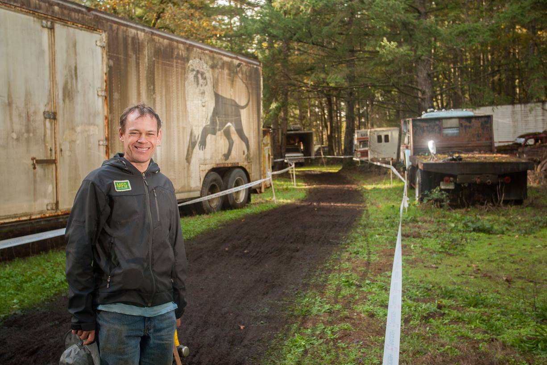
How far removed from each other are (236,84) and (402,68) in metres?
18.0

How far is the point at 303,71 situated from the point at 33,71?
1775cm

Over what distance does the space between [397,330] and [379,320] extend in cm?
201

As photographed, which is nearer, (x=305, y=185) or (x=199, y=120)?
(x=199, y=120)

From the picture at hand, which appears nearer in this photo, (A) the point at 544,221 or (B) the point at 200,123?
(A) the point at 544,221

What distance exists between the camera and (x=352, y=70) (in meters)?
20.7

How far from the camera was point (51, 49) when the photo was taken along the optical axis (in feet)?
25.2

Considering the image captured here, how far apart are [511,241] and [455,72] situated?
3451 centimetres

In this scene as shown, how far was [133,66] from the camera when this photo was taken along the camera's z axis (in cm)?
983

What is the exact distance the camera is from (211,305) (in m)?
5.61

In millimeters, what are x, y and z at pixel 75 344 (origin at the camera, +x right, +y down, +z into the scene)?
(-983, 801, 2494)

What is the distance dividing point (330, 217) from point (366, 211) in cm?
138

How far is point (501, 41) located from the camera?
28.5 metres

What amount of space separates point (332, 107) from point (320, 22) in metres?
28.1

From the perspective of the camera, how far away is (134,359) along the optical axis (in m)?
2.55

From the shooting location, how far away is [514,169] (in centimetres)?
1091

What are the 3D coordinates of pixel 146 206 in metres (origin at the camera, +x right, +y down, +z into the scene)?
(-0.67, 0.12, 2.65)

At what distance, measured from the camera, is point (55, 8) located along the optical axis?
781cm

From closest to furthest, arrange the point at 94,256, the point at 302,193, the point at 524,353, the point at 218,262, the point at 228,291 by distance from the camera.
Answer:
the point at 94,256
the point at 524,353
the point at 228,291
the point at 218,262
the point at 302,193

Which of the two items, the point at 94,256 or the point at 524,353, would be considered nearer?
the point at 94,256

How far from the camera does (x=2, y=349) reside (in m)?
4.42

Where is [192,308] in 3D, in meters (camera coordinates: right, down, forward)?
(-0.88, 1.38, 5.50)

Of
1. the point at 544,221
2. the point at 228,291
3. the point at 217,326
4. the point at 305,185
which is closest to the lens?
the point at 217,326
